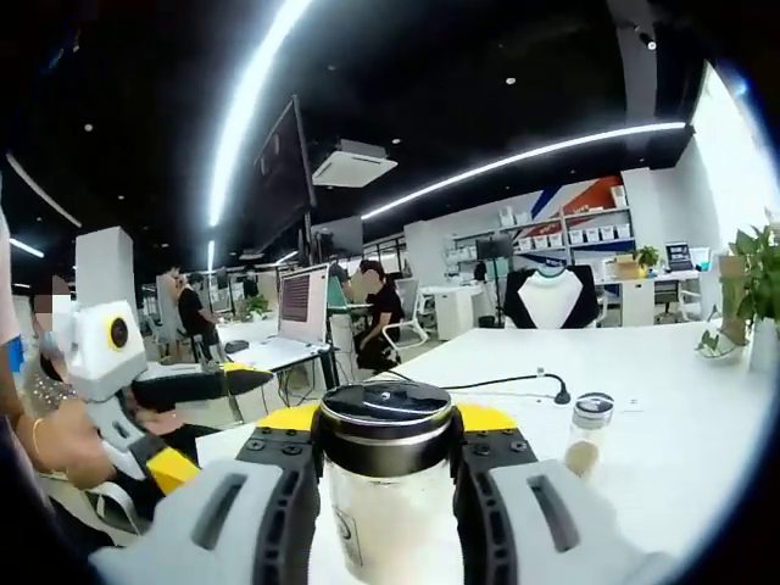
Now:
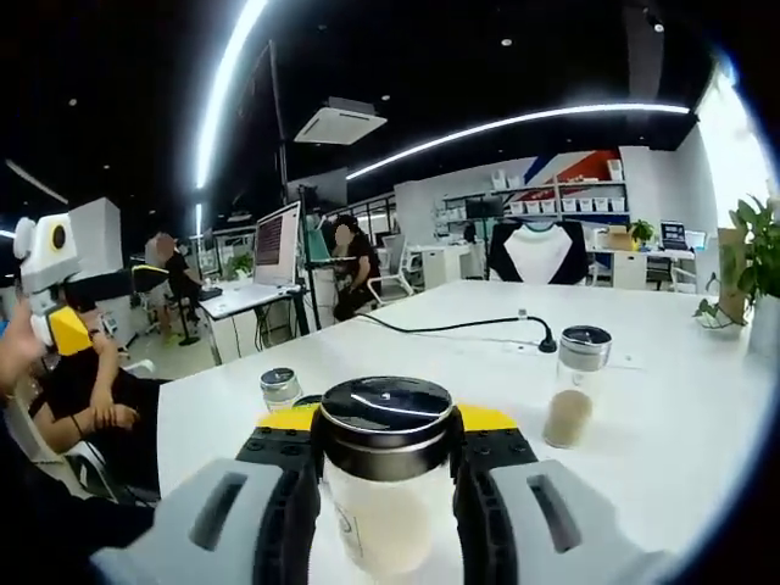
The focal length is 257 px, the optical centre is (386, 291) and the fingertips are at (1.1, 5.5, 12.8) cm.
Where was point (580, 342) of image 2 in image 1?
[590, 410]
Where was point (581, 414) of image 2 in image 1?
[591, 461]
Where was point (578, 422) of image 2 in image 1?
[588, 467]
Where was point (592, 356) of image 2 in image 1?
[599, 420]
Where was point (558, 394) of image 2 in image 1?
[572, 445]
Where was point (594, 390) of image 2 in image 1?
[601, 440]
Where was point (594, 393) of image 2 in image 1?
[601, 442]
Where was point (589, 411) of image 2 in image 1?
[597, 457]
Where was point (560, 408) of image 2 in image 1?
[572, 458]
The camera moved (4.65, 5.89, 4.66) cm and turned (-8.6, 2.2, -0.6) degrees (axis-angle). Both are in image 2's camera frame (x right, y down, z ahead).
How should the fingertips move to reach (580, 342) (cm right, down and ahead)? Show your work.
In image 1: (590, 410)
Lens distortion: too large to triangulate
Estimated depth: about 17.4 cm
Right of the camera: about 17.0 cm
Down from the camera: about 4.5 cm
Offset = (right, down, depth) - fingertips = (17.0, 4.5, 17.4) - (1.1, 5.5, 12.8) = (15.9, -1.0, 4.6) cm
Would the fingertips close on that exact spot? no
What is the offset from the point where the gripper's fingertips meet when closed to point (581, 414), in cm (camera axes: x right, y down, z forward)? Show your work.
In image 1: (591, 461)
Lens distortion: too large to triangulate
Estimated depth: about 17.4 cm
Right of the camera: about 19.1 cm
Down from the camera: about 12.1 cm
Offset = (right, down, depth) - fingertips = (19.1, 12.1, 17.4) - (1.1, 5.5, 12.8) = (18.0, 6.6, 4.6) cm
Would the fingertips close on that exact spot? no
